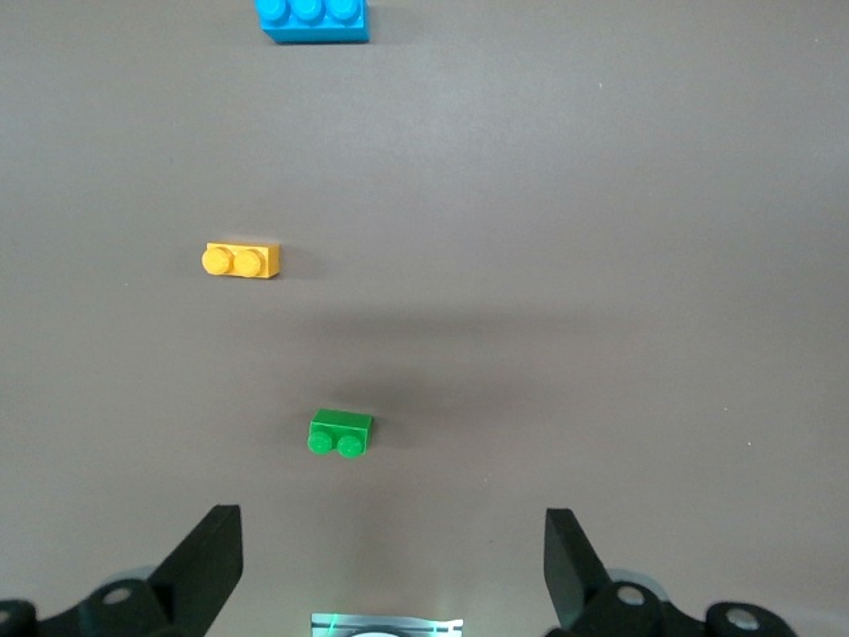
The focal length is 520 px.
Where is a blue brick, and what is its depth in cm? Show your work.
Pixel: (289, 20)
Edges: (260, 21), (368, 21)
Apparent size = 368 − 260 = 108 px
Real size ≈ 9.6 cm
Depth = focal length × real size / apparent size = 520 × 9.6 / 108 = 46.2 cm
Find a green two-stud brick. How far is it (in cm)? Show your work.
Pixel: (342, 431)
Edges: (309, 429), (368, 438)
Apparent size = √((368 − 309)² + (438 − 429)²) = 60 px
Real size ≈ 6.4 cm
Depth = focal length × real size / apparent size = 520 × 6.4 / 60 = 55.5 cm
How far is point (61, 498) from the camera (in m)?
0.615
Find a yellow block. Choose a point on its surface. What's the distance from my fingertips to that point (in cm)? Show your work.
Where the fingertips would meet: pixel (396, 518), depth ≈ 16.4 cm
Yellow block: pixel (226, 259), depth ≈ 50.1 cm
Ahead = object depth − fingertip depth = 50.1 − 16.4 = 33.7 cm
Right of the fingertips ≈ -18.7 cm
Down from the fingertips ≈ -12.6 cm
Distance = √(ahead² + right² + down²) = √(33.7² + (-18.7)² + (-12.6)²) = 40.5 cm
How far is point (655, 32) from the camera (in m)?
0.485
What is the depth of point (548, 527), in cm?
19.9
